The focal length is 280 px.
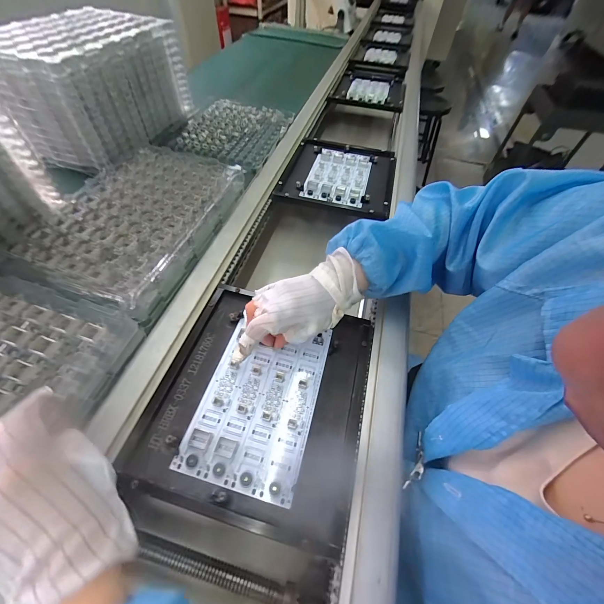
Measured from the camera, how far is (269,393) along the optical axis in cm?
33.5

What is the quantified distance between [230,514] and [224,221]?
1.398 ft

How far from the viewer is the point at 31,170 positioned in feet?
1.387

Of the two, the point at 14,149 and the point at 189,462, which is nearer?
the point at 189,462

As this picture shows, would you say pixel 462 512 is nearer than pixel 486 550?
No

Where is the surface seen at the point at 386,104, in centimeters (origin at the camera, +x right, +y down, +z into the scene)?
(27.5, -64.3, 90.5)

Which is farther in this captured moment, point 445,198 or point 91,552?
point 445,198

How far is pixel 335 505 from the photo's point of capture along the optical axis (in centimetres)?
28.0

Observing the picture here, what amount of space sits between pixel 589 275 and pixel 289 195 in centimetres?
46.4

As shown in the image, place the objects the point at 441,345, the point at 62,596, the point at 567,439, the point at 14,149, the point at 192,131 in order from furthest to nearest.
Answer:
the point at 192,131 → the point at 14,149 → the point at 441,345 → the point at 567,439 → the point at 62,596

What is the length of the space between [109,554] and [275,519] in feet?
0.459

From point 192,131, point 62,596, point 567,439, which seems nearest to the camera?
point 62,596

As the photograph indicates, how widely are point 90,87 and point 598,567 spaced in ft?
2.580

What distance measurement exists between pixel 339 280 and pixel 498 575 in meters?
0.263

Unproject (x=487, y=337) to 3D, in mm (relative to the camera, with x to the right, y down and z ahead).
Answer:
(185, 36, 277)

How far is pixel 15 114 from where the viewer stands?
47.1 cm

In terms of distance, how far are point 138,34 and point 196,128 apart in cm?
17.2

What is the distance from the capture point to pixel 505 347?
0.250 metres

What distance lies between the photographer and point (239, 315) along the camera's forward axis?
393 mm

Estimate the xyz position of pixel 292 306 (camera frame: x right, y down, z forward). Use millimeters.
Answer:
(-10, 5, 302)

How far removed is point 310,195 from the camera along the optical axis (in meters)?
0.571

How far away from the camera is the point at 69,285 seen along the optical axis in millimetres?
344

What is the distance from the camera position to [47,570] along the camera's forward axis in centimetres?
16.4
